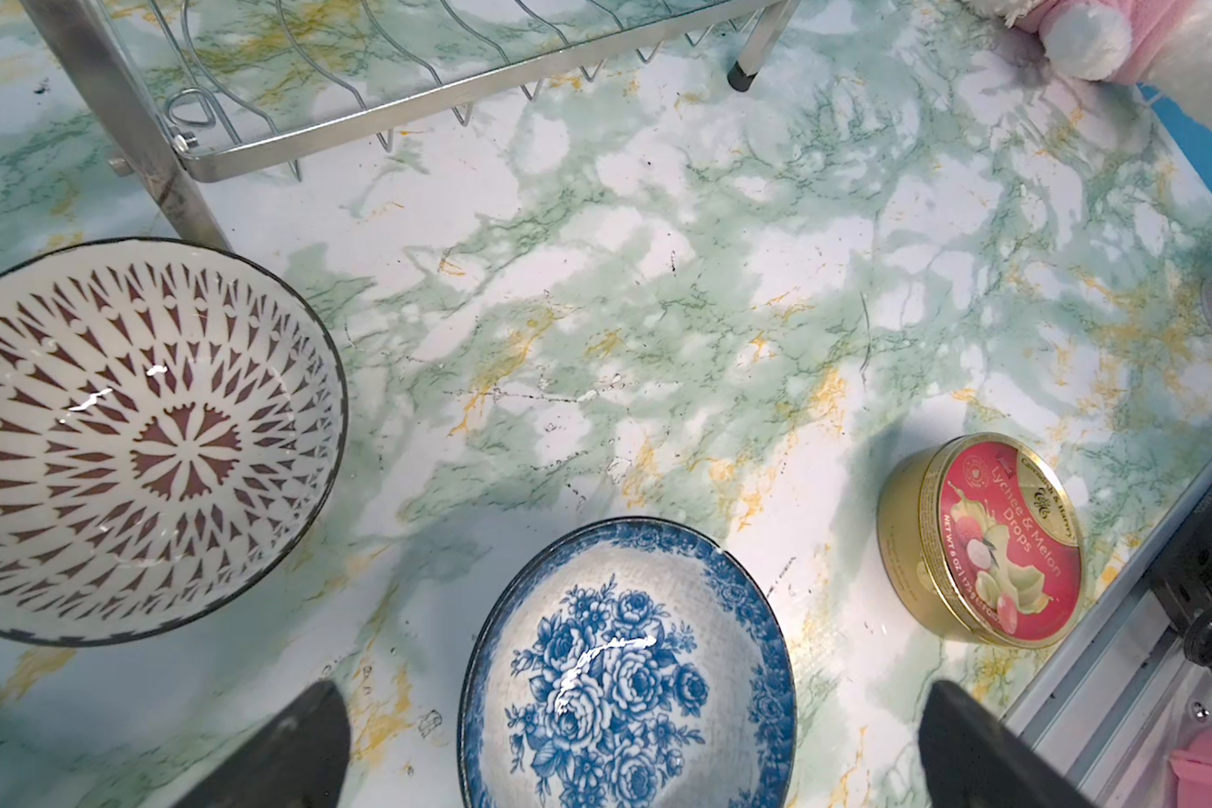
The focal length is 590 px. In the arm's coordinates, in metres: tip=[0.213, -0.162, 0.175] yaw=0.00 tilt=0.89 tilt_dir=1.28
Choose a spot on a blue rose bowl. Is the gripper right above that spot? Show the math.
Blue rose bowl: at (627, 697)
Going straight down, the gripper lands at: (502, 666)
Gap right in the image ≈ 0.056 m
Gap up in the image ≈ -0.013 m
Image right, in the arm's axes = (cos(yaw), sin(yaw)) = (cos(0.00), sin(0.00)) = (1.000, 0.000)
Image up, in the arm's axes = (-sin(yaw), cos(yaw)) = (0.000, 1.000)
Move = gap right × image right + gap up × image up = 0.056 × (1.000, 0.000) + (-0.013) × (0.000, 1.000) = (0.056, -0.013) m
Goal = tip + move = (0.213, -0.162) + (0.056, -0.013) = (0.269, -0.175) m
Length of the move = √(0.056² + (-0.013)²) = 0.057 m
Lined up (within 0.02 m)? 0.057 ≥ 0.02, so no
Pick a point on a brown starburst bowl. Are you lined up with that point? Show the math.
Brown starburst bowl: at (113, 415)
Going straight down, the gripper lands at: (502, 666)
Gap right in the image ≈ -0.140 m
Gap up in the image ≈ 0.079 m
Image right, in the arm's axes = (cos(yaw), sin(yaw)) = (cos(0.00), sin(0.00)) = (1.000, 0.000)
Image up, in the arm's axes = (-sin(yaw), cos(yaw)) = (0.000, 1.000)
Move = gap right × image right + gap up × image up = -0.140 × (1.000, 0.000) + 0.079 × (0.000, 1.000) = (-0.140, 0.079) m
Goal = tip + move = (0.213, -0.162) + (-0.140, 0.079) = (0.073, -0.083) m
Length of the move = √((-0.140)² + 0.079²) = 0.161 m
Lined up (within 0.02 m)? 0.161 ≥ 0.02, so no
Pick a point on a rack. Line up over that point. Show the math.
Rack: at (258, 24)
Going straight down, the gripper lands at: (502, 666)
Gap right in the image ≈ -0.134 m
Gap up in the image ≈ 0.273 m
Image right, in the arm's axes = (cos(yaw), sin(yaw)) = (cos(0.00), sin(0.00)) = (1.000, 0.000)
Image up, in the arm's axes = (-sin(yaw), cos(yaw)) = (0.000, 1.000)
Move = gap right × image right + gap up × image up = -0.134 × (1.000, 0.000) + 0.273 × (0.000, 1.000) = (-0.134, 0.273) m
Goal = tip + move = (0.213, -0.162) + (-0.134, 0.273) = (0.079, 0.111) m
Length of the move = √((-0.134)² + 0.273²) = 0.304 m
Lined up to begin with (within 0.02 m)? 0.304 ≥ 0.02, so no
